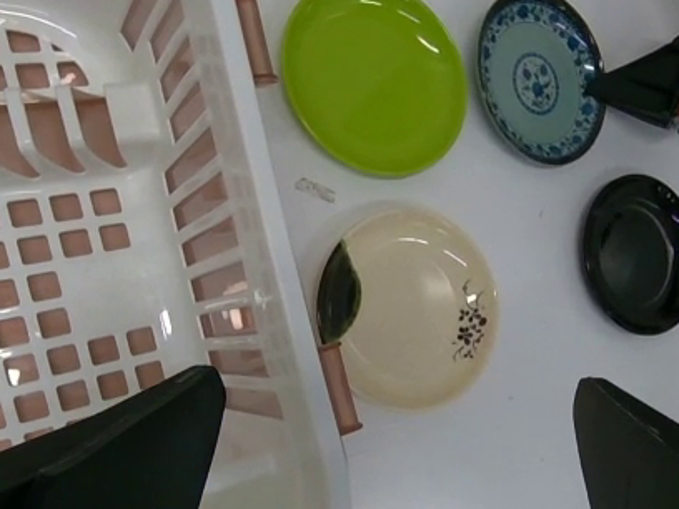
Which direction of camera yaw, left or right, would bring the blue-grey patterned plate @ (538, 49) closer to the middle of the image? right
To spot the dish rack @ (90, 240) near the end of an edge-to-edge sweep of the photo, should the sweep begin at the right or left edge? right
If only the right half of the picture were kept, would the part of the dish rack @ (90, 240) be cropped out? yes
